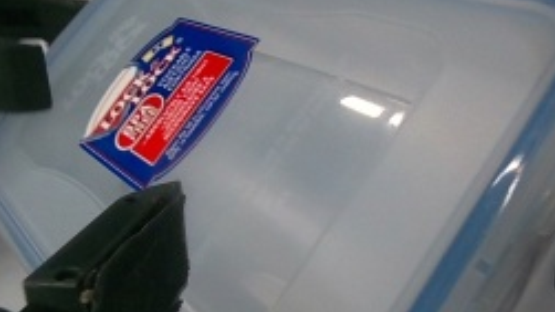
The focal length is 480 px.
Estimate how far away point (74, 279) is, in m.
0.061
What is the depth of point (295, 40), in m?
0.124
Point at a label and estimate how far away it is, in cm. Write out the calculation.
Pixel: (169, 98)
Opposite edges: (109, 167), (224, 30)
Span in the image = √((224 − 109)² + (167 − 30)²) = 179 px
Real span ≈ 5.1 cm
Depth = focal length × real span / span in the image = 480 × 5.1 / 179 = 13.7 cm
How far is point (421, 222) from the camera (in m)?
0.086
